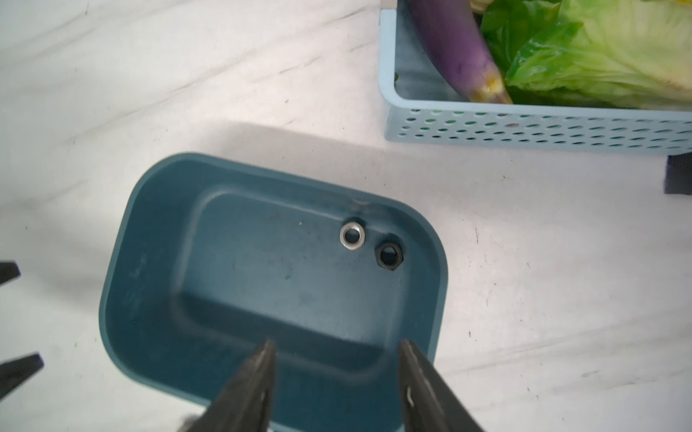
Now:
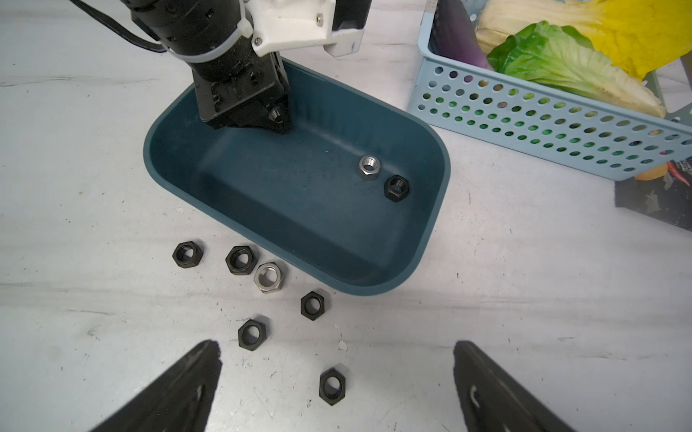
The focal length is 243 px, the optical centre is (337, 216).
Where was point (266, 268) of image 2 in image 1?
hidden
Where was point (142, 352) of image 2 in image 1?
out of view
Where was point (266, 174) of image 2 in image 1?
[243, 273]
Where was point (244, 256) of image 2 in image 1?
hidden
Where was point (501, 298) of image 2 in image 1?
[518, 348]
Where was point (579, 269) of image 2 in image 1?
[610, 291]
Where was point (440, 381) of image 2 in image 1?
out of view
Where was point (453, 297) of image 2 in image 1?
[467, 359]
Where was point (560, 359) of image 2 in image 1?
[582, 396]
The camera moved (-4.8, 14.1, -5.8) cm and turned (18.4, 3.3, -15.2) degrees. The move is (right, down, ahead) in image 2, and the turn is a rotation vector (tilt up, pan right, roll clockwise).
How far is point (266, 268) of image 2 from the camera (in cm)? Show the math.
In image 1: hidden, so can't triangulate
Depth: about 22.4 cm
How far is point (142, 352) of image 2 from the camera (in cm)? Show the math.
In image 1: out of view, so can't triangulate
Depth: about 20.1 cm
